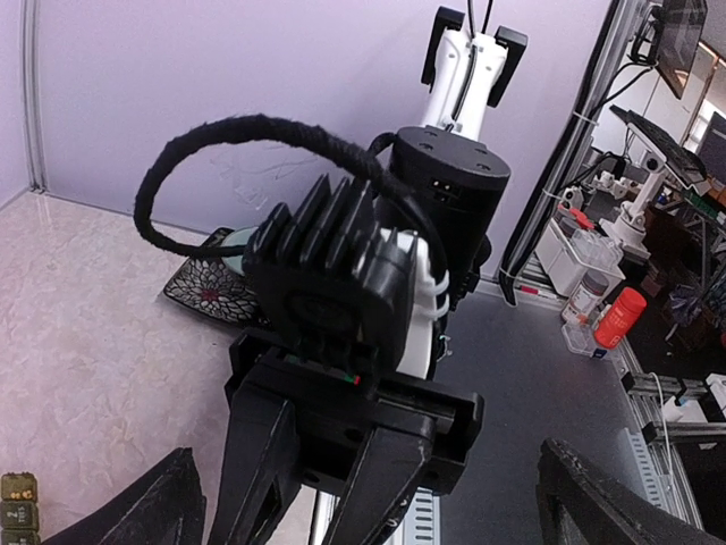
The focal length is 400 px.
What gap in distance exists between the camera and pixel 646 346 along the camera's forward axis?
217.8cm

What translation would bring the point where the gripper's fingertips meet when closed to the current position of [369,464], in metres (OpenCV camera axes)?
(0.000, 0.007, 0.017)

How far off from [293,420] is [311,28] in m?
0.579

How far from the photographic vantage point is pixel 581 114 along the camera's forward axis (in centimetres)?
54.5

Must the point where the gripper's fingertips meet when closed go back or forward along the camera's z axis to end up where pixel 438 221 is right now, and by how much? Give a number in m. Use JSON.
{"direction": "forward", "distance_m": 0.076}

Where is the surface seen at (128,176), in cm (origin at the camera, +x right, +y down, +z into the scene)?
(-46.8, -19.2, 68.9)

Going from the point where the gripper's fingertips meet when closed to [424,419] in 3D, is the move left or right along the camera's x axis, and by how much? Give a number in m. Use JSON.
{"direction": "right", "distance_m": 0.019}

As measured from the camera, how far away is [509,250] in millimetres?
719

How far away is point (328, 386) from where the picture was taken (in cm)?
13.4

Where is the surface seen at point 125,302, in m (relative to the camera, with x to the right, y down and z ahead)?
(-0.331, 0.041, 0.489)

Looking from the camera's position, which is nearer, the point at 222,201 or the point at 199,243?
the point at 199,243

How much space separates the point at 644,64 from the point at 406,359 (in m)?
0.519

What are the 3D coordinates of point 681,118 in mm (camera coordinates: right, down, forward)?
(3484, -1696, 3208)

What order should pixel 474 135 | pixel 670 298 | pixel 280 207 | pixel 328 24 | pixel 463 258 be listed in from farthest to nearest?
pixel 670 298 > pixel 328 24 > pixel 474 135 > pixel 463 258 > pixel 280 207

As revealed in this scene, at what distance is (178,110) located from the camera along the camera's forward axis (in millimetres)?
611

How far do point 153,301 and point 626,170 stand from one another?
81.9cm

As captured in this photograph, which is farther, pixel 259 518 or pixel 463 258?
pixel 463 258

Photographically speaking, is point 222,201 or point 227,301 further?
point 222,201

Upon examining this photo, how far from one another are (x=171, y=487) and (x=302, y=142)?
0.291 feet

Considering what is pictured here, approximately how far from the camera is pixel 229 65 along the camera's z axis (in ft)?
1.848

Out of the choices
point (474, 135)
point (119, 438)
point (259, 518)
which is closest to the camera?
point (259, 518)

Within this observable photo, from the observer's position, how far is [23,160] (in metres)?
0.615

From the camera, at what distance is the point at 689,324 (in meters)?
2.317

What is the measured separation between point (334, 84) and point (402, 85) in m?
0.106

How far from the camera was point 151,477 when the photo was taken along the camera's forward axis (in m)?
0.074

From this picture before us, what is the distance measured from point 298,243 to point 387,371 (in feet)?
0.153

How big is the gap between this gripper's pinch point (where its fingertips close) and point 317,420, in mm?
41
